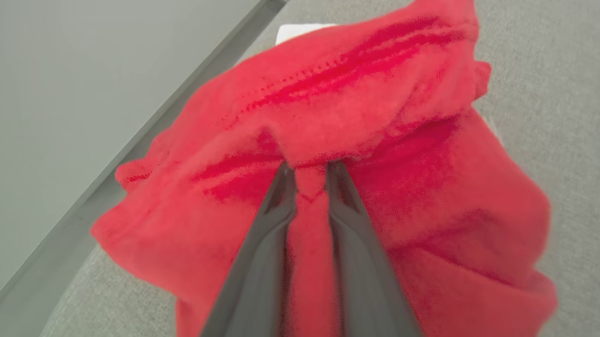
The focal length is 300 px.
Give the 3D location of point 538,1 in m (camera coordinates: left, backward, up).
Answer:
(-0.212, -0.230, 0.149)

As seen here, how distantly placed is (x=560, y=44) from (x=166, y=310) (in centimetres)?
34.3

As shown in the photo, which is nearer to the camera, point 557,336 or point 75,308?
point 557,336

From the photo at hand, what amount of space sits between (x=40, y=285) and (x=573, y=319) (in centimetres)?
67.4

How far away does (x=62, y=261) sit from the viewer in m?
0.511

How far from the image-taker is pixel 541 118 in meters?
0.188

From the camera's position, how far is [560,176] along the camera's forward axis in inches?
6.81

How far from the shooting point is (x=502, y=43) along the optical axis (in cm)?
21.4

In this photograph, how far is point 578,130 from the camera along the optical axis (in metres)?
0.181

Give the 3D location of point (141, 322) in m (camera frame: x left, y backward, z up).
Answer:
(0.094, -0.188, -0.092)

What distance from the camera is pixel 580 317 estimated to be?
0.486 feet

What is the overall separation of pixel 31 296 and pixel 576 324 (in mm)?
684

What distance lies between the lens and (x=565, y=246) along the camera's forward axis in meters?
0.160

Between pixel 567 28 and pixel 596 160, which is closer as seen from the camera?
pixel 596 160

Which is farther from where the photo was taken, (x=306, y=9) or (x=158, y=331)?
(x=306, y=9)

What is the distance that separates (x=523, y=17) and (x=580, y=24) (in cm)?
5.1

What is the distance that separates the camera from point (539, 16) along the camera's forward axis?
22.3 cm

